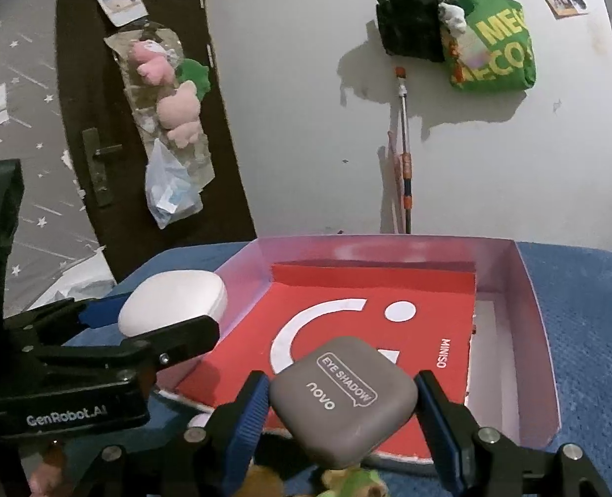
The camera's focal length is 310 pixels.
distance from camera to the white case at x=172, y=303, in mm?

Its depth is about 161 millimeters.

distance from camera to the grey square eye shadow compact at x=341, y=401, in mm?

Its depth is about 96 millimeters.

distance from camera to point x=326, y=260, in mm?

Its depth is about 367 millimeters.

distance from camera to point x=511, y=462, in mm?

Its depth is about 48 millimeters.

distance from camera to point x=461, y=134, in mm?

Its depth is about 1001 millimeters.

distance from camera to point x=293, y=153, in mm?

Its depth is about 1319 millimeters.

